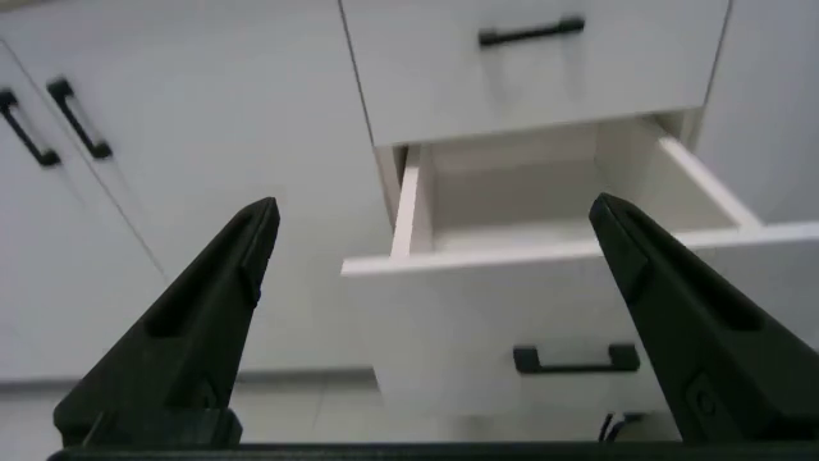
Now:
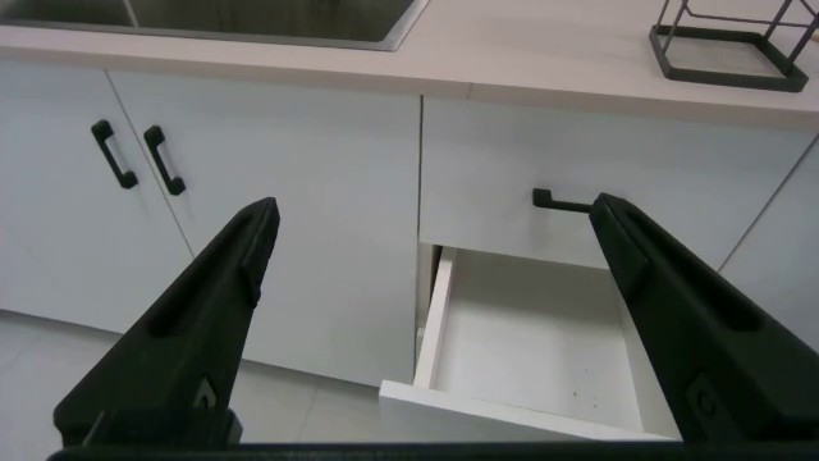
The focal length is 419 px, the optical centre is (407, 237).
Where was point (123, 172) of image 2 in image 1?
[41, 150]
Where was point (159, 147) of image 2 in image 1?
[68, 102]
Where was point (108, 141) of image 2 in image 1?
[14, 113]
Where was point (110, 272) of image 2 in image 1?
[62, 294]
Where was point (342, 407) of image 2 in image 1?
[351, 404]
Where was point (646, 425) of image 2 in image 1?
hidden
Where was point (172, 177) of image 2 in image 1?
[94, 141]
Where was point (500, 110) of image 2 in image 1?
out of view
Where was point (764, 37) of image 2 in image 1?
out of view
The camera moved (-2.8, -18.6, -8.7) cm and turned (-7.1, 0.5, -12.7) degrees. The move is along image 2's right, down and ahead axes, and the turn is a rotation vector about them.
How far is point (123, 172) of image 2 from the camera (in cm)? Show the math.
In image 1: (41, 150)
Lens distortion: small
With the camera's turn undone = (41, 150) rotated by (7.1, -0.5, 12.7) degrees = (53, 9)
Parallax in y = 9 − 172 = -163 px
Pixels from centre = 9 − 237 = -228 px
Depth = (focal length × move down − pixels from centre × move ahead) / parallax = (419 × (-18.6) − (-228) × (-8.7)) / (-163) = (-7793.4 − 1983.6) / (-163) = -9777 / (-163) = 60.0 cm
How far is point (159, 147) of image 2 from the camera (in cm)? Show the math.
In image 1: (68, 102)
Lens distortion: small
With the camera's turn undone = (68, 102) rotated by (7.1, -0.5, 12.7) degrees = (87, -37)
Parallax in y = -37 − 147 = -184 px
Pixels from centre = -37 − 237 = -274 px
Depth = (focal length × move down − pixels from centre × move ahead) / parallax = (419 × (-18.6) − (-274) × (-8.7)) / (-184) = (-7793.4 − 2383.8) / (-184) = -10177.2 / (-184) = 55.3 cm
